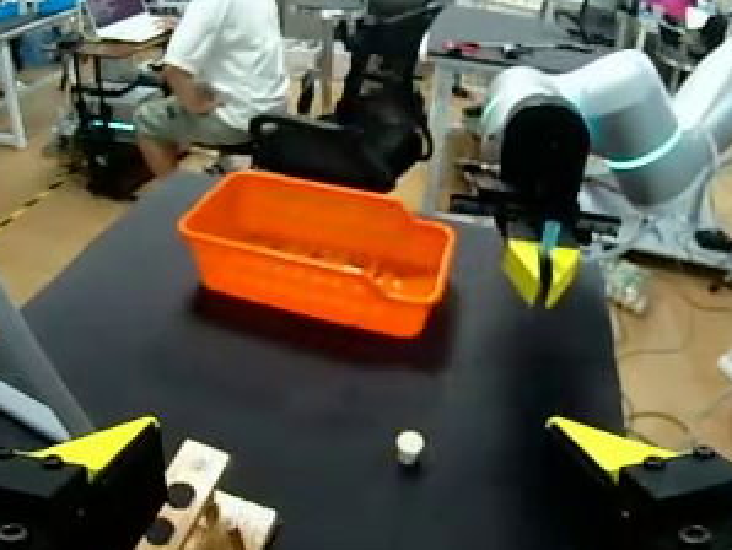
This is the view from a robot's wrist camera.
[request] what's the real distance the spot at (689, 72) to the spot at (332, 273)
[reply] 421 cm
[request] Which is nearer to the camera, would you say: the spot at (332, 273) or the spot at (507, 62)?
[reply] The spot at (332, 273)
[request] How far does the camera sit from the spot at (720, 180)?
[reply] 291 cm
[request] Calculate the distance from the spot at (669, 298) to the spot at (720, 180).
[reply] 172 cm
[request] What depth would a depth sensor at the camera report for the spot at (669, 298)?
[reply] 188 cm
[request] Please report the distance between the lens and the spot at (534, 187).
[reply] 39 cm
